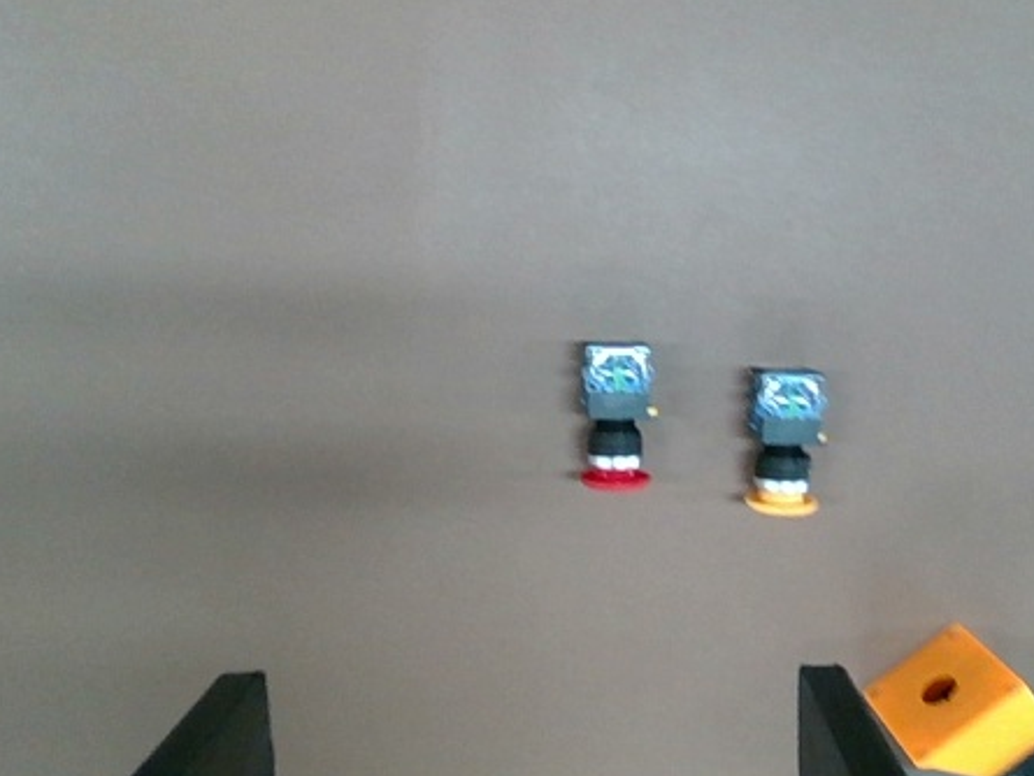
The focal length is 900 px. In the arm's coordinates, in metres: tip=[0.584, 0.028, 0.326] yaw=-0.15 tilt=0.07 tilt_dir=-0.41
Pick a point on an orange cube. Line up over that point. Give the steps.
Orange cube: at (967, 707)
Going straight down, the gripper lands at: (526, 388)
Gap right in the image: about 0.227 m
Gap up in the image: about -0.169 m
Image right, in the arm's axes = (cos(yaw), sin(yaw)) = (cos(-0.15), sin(-0.15)) = (0.989, -0.149)
Image up, in the arm's axes = (-sin(yaw), cos(yaw)) = (0.149, 0.989)
Move = gap right * image right + gap up * image up = 0.227 * (0.989, -0.149) + (-0.169) * (0.149, 0.989) = (0.199, -0.201) m
Goal = tip + move = (0.584, 0.028) + (0.199, -0.201) = (0.783, -0.173) m
Length of the move = sqrt(0.199^2 + (-0.201)^2) = 0.283 m
Lined up before the move (within 0.02 m)? 0.283 >= 0.02, so no
